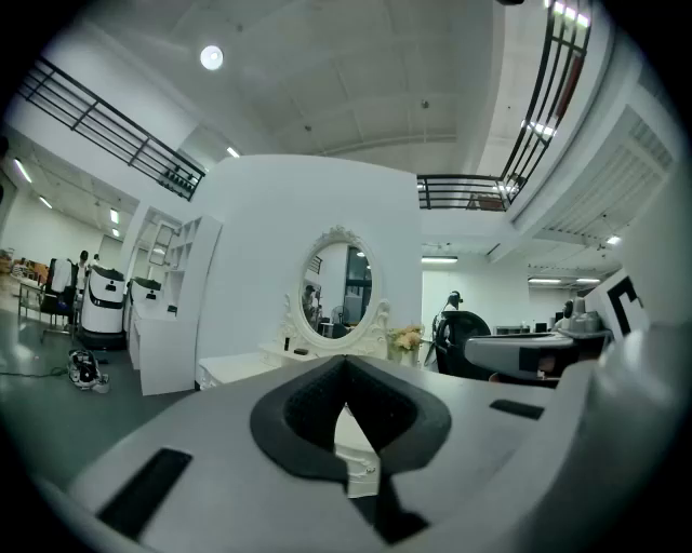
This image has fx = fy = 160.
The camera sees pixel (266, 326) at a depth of 1.02 m.
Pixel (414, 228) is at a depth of 0.88 m.
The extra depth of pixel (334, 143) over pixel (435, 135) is 0.76 m.
